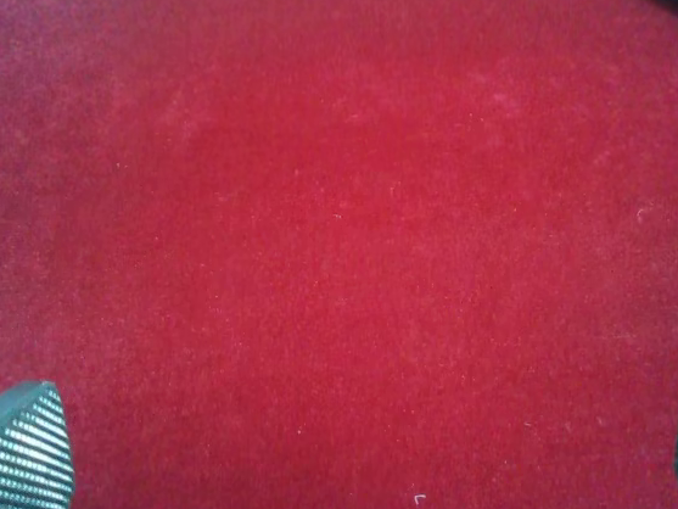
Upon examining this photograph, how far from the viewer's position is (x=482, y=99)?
19.66 inches

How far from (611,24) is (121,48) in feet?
1.153

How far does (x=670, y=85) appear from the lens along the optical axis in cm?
50.5

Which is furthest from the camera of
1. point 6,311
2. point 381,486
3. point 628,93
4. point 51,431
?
point 628,93

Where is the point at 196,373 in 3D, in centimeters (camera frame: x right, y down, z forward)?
(-7.4, 6.2, 39.0)

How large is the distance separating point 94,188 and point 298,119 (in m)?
0.135

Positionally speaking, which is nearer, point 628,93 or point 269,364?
point 269,364

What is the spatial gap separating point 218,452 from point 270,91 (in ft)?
0.814

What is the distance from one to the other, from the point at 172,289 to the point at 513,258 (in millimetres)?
195

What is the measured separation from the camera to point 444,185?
1.504 ft

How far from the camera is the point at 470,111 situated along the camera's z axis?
0.493 meters

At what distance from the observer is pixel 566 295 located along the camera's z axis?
1.361 feet

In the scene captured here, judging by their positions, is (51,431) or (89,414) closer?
(51,431)

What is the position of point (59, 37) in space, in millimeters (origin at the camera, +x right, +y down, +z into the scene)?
(-198, -154, 532)

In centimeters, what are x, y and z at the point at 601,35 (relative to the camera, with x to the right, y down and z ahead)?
(18.9, -15.7, 53.3)

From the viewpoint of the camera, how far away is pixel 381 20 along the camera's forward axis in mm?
543

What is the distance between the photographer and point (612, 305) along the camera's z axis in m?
0.411

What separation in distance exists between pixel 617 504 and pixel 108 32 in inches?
17.49

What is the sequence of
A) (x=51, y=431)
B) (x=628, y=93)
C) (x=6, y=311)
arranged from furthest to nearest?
(x=628, y=93)
(x=6, y=311)
(x=51, y=431)

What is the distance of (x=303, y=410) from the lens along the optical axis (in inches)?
14.88

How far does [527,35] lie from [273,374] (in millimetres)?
313

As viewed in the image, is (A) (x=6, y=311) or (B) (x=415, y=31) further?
(B) (x=415, y=31)

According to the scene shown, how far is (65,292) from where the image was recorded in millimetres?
417
